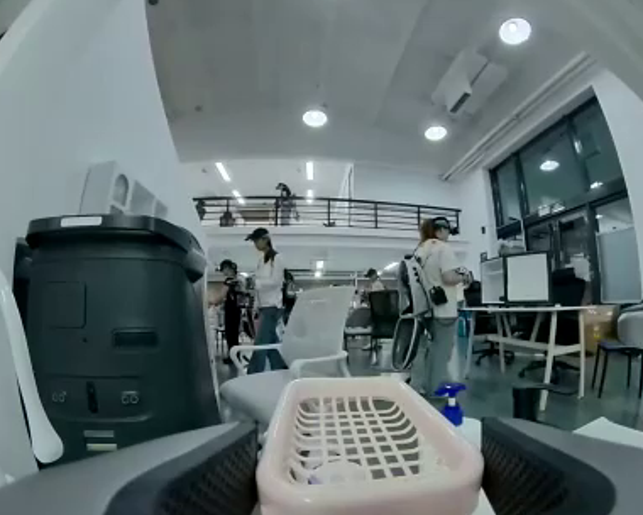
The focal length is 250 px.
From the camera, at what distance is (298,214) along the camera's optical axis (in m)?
6.214

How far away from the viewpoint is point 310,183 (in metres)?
6.474

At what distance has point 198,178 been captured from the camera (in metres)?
6.155

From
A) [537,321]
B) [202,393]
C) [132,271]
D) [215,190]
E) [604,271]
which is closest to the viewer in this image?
[132,271]

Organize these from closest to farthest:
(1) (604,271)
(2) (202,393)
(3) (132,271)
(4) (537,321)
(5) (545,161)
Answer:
(3) (132,271) → (2) (202,393) → (4) (537,321) → (1) (604,271) → (5) (545,161)

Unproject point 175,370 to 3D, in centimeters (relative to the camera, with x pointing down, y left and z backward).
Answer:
(29.9, 42.5, -64.7)

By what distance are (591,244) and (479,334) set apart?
317.9 centimetres

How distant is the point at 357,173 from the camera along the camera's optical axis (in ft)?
21.261

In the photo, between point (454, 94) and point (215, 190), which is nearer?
point (454, 94)

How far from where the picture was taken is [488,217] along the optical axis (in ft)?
17.935

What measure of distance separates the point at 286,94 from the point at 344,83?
1.153 metres

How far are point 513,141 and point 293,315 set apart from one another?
570.8cm

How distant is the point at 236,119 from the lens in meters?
5.506

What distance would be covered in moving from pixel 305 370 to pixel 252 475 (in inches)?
35.08

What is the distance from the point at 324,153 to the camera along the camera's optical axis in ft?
21.179

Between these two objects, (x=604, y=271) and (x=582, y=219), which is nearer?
(x=604, y=271)

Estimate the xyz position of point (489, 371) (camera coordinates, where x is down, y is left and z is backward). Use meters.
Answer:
(1.233, -1.851, -2.244)

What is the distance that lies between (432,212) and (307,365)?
21.116ft

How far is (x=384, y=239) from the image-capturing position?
6.061 metres

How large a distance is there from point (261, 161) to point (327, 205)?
6.416 feet

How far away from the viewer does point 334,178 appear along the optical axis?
21.374ft

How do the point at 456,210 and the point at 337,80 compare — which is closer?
the point at 337,80

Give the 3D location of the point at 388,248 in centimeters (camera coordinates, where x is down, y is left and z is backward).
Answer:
(-25.0, -158.7, -601.6)
